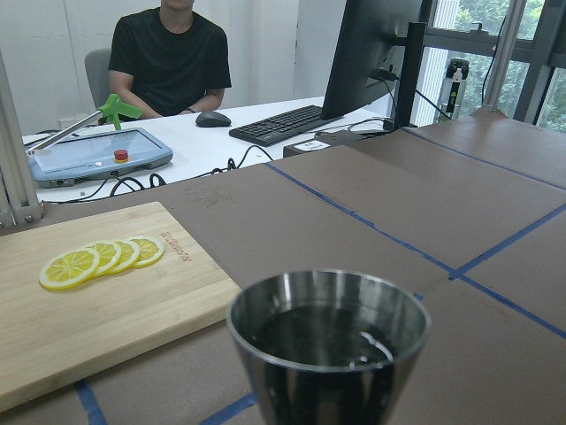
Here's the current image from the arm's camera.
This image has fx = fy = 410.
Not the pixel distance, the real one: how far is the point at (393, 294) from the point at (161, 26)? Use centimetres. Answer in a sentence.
A straight line from the point at (393, 294) to the point at (161, 26) would be 176.3 cm long.
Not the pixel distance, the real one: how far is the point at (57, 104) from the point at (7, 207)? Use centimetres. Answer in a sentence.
A straight line from the point at (57, 104) to the point at (7, 207) would be 203.6 cm long.
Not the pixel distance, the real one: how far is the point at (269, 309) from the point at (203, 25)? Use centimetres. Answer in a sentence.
A straight line from the point at (269, 309) to the point at (203, 25) would be 178.1 cm long.
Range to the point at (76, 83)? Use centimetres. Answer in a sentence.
From the lens, the point at (76, 83) is about 224.5 cm away.
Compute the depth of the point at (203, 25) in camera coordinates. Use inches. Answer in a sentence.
In this image, the depth of the point at (203, 25) is roughly 66.1 in.
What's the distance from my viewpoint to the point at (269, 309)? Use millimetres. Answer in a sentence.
Looking through the camera, the point at (269, 309) is about 122 mm away.
